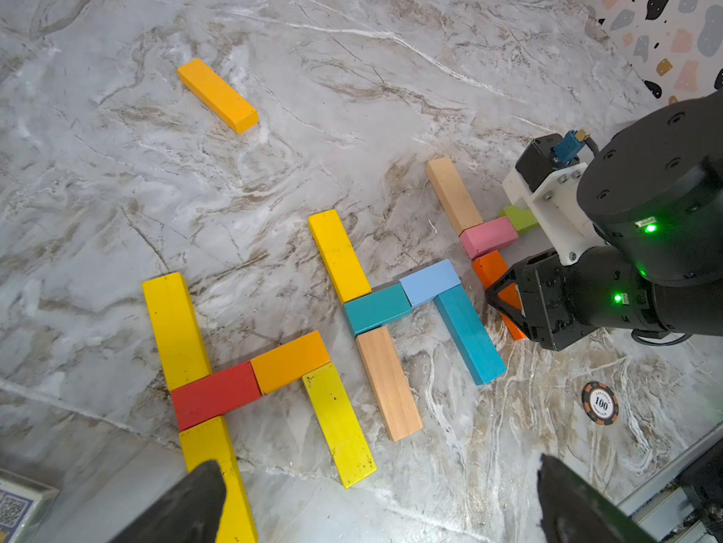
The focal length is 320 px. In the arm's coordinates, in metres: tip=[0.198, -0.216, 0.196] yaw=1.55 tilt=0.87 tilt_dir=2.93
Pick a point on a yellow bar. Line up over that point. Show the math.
Yellow bar: pixel (342, 431)
Going straight down, the gripper lands at: (331, 448)
Offset right in the image: about 0.009 m
Offset up in the image: about 0.012 m
Image right, in the arm's axes = (cos(yaw), sin(yaw)) = (cos(1.55), sin(1.55)) = (0.021, 1.000)
Image up, in the arm's axes = (-sin(yaw), cos(yaw)) = (-1.000, 0.021)
Move = offset right * image right + offset up * image up = 0.009 * (0.021, 1.000) + 0.012 * (-1.000, 0.021) = (-0.012, 0.009) m
Goal = tip + move = (0.198, -0.216) + (-0.012, 0.009) = (0.186, -0.207) m
Distance to move = sqrt((-0.012)^2 + 0.009^2) = 0.015 m
Already lined up (within 0.02 m)? 0.015 < 0.02, so yes
